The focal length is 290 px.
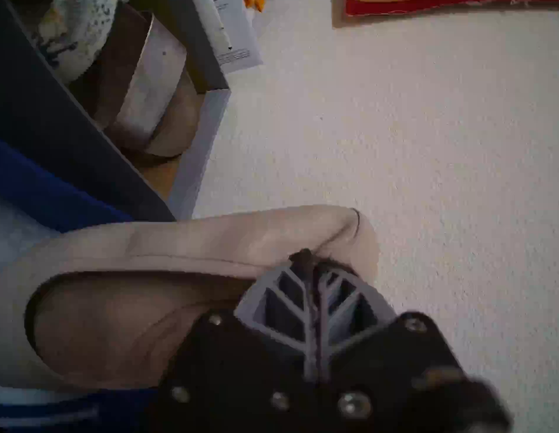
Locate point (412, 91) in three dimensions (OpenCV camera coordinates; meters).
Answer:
(0.158, -0.149, 0.310)

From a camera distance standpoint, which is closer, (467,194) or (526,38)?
(467,194)

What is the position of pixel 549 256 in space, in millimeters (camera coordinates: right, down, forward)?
(235, 41, 206)

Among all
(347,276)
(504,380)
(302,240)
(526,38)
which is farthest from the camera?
(526,38)

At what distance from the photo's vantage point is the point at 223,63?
0.295m

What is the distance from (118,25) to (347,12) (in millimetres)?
335

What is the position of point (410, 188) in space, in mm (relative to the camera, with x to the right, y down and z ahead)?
(130, -27, 272)

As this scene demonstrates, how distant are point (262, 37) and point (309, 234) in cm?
43.2

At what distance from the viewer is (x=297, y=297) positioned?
0.337ft

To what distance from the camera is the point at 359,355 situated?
67 mm

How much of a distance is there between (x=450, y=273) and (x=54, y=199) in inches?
11.57

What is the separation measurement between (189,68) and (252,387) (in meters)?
0.300

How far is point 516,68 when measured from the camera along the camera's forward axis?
273mm

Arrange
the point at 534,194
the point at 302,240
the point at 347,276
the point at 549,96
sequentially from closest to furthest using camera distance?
the point at 347,276
the point at 302,240
the point at 534,194
the point at 549,96

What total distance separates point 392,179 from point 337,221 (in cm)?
17.9

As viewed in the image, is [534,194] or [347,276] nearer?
[347,276]

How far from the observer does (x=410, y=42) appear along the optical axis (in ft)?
1.108

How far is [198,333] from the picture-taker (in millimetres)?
77

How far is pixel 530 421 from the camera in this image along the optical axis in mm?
171

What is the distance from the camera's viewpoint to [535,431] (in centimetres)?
16.6

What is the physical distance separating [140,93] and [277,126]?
0.630ft

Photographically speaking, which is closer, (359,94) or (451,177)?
(451,177)

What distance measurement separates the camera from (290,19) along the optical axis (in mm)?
432
